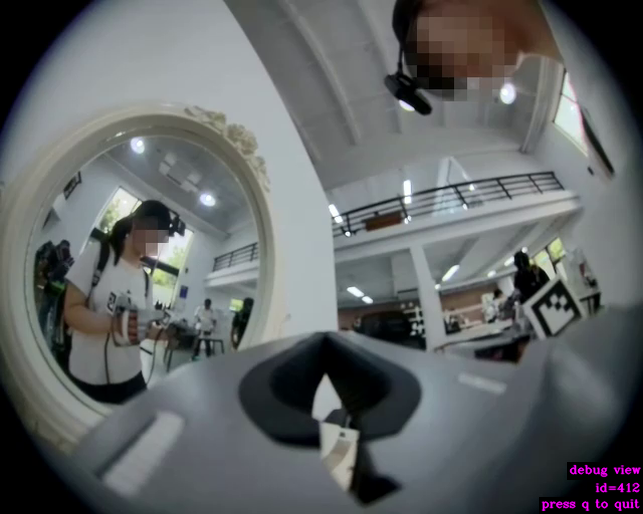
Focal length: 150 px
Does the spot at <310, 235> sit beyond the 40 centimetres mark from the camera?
yep
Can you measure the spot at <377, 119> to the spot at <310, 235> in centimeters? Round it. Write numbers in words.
four hundred sixty-three centimetres
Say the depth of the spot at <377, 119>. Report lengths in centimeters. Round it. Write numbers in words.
three hundred thirteen centimetres
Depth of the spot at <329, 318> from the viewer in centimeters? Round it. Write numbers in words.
seventy centimetres
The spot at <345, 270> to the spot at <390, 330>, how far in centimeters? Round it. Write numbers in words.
two hundred seventy-nine centimetres
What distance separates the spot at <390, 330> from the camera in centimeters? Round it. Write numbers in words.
eighty-five centimetres
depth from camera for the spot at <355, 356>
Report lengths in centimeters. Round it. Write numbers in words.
eight centimetres
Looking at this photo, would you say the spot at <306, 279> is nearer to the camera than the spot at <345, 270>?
yep
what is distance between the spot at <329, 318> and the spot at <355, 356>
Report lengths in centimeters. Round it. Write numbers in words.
sixty-seven centimetres
